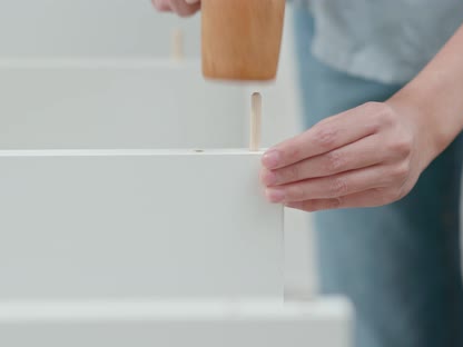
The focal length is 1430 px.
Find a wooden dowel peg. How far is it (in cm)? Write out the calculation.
Location: (255, 121)
Edges: (254, 150), (257, 92)
Size in the image = √((257 - 254)² + (150 - 92)²) = 58 px
Physical size ≈ 4.4 cm
Depth = focal length × physical size / size in the image = 1430 × 4.4 / 58 = 108.5 cm
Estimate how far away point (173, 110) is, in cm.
155.9
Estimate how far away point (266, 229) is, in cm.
107.9
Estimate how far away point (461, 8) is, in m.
1.408
